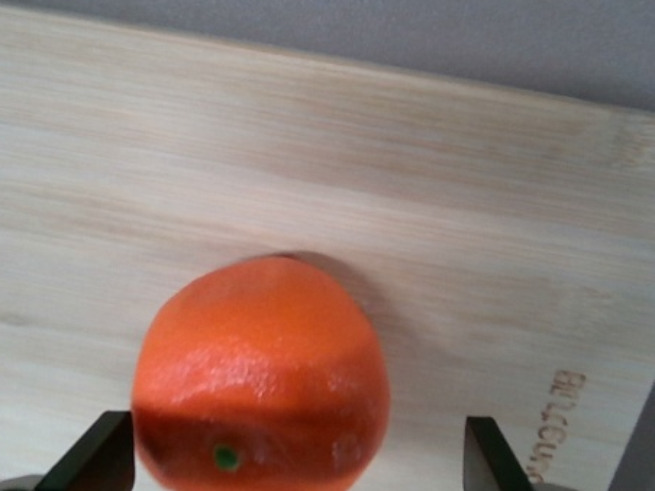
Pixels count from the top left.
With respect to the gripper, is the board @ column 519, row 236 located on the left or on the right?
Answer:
right
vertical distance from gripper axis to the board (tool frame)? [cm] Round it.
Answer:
up 6
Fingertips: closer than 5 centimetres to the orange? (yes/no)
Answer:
Yes
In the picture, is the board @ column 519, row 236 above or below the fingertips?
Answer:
Above
